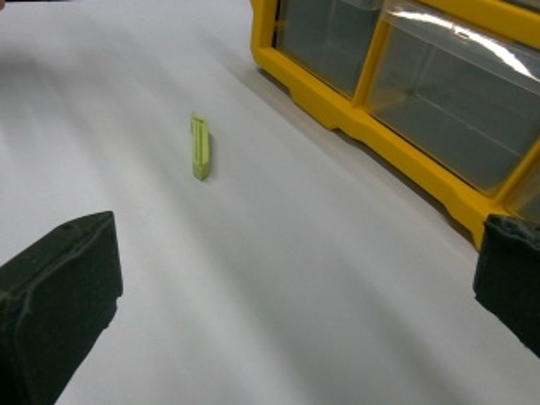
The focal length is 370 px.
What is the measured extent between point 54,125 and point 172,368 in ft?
0.659

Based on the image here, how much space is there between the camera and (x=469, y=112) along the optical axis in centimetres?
21.7

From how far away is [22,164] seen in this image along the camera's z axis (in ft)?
0.749

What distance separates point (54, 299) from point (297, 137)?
246mm

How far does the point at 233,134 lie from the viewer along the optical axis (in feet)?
0.926

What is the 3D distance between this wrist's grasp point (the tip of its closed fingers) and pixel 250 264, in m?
0.090

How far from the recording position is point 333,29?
0.930 ft

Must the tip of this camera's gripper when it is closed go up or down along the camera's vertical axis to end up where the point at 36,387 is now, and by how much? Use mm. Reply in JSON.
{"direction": "down", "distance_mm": 23}

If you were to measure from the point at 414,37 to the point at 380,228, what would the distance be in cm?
12.2

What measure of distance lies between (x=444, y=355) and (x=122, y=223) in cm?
17.9

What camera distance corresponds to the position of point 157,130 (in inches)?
10.74

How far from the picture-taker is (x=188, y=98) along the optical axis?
0.312 metres

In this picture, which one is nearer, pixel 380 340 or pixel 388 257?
pixel 380 340

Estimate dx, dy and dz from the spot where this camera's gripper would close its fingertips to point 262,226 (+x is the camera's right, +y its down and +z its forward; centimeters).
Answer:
(-1.2, 0.8, 10.5)

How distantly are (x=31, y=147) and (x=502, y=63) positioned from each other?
0.929 feet

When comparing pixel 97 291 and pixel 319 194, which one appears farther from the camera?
pixel 319 194

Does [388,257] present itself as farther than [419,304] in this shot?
Yes

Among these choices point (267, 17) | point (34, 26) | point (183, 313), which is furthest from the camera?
point (34, 26)

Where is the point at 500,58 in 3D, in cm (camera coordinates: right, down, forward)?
(11.6, -7.3, 18.5)

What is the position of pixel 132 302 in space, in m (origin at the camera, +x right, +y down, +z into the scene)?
(-0.065, 0.047, 0.171)

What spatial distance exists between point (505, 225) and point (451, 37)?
16.1 centimetres

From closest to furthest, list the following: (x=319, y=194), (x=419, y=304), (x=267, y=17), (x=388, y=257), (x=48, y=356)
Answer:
(x=48, y=356) < (x=419, y=304) < (x=388, y=257) < (x=319, y=194) < (x=267, y=17)

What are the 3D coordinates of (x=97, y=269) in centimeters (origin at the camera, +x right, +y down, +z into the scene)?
(-3.6, 1.4, 7.6)

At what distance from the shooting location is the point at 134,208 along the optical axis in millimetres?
214

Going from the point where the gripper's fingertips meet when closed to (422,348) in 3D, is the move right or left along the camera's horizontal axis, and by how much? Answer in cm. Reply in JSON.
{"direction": "right", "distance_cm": 6.5}

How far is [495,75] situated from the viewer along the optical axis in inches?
7.82

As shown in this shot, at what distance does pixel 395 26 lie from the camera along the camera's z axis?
0.228 metres
